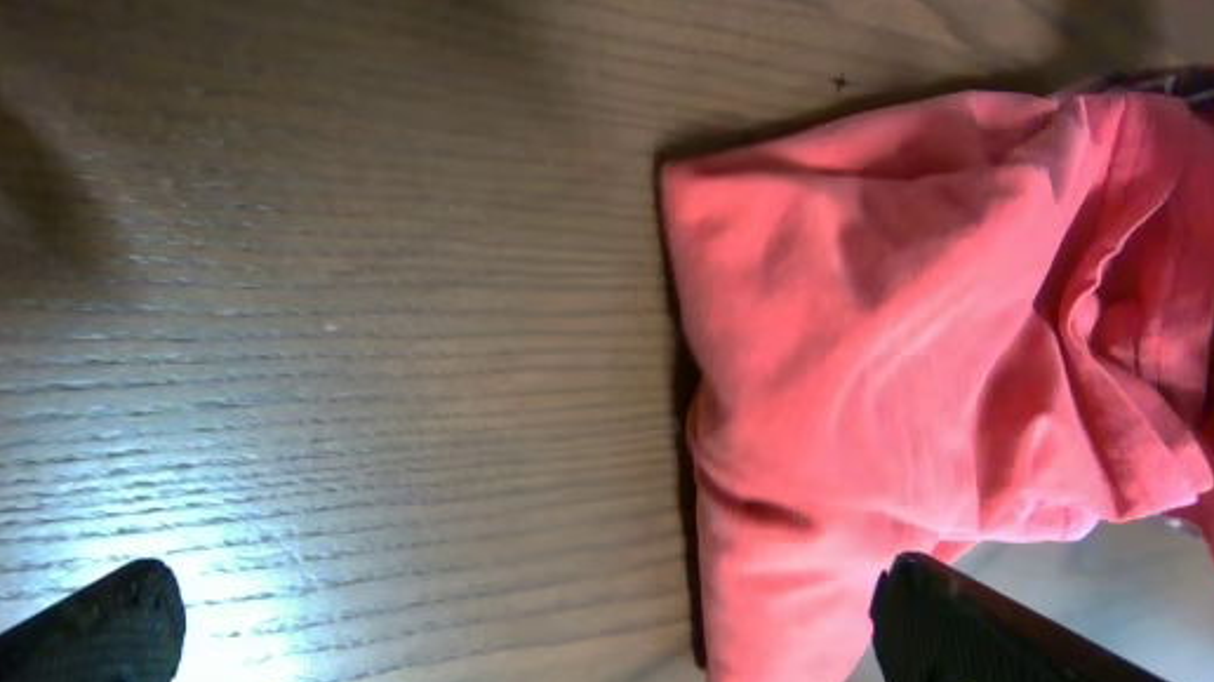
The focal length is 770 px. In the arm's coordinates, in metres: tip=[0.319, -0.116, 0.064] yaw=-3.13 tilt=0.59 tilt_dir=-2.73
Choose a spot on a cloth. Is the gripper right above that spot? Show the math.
Cloth: at (977, 264)
Going straight down, the gripper lands at: (329, 410)
Error right in the picture ≈ 0.164 m
Error up in the picture ≈ 0.025 m
Picture right, in the arm's axes = (cos(yaw), sin(yaw)) = (cos(-3.13), sin(-3.13)) = (-1.000, -0.012)
Picture up, in the arm's axes = (-sin(yaw), cos(yaw)) = (0.012, -1.000)
Move = error right × picture right + error up × picture up = 0.164 × (-1.000, -0.012) + 0.025 × (0.012, -1.000) = (-0.164, -0.027) m
Goal = tip + move = (0.319, -0.116) + (-0.164, -0.027) = (0.155, -0.143) m
Distance to move = √((-0.164)² + (-0.027)²) = 0.166 m
Lined up (within 0.02 m)? 0.166 ≥ 0.02, so no
